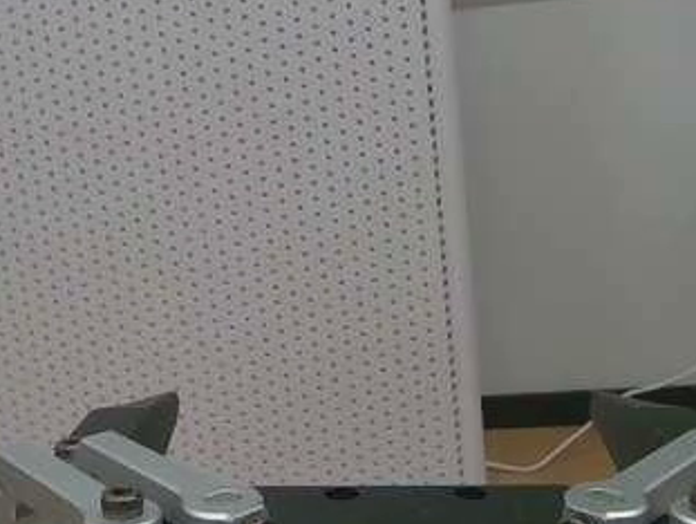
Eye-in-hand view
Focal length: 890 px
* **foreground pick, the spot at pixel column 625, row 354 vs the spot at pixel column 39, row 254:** The spot at pixel column 39, row 254.
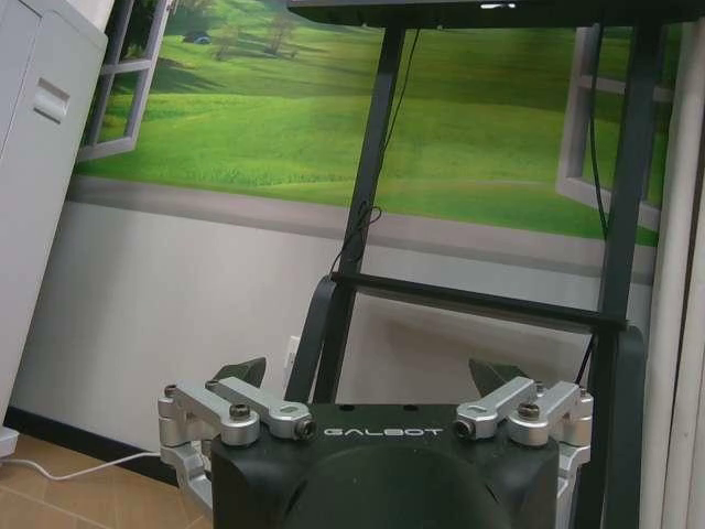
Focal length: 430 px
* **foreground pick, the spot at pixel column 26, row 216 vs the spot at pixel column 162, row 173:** The spot at pixel column 26, row 216.
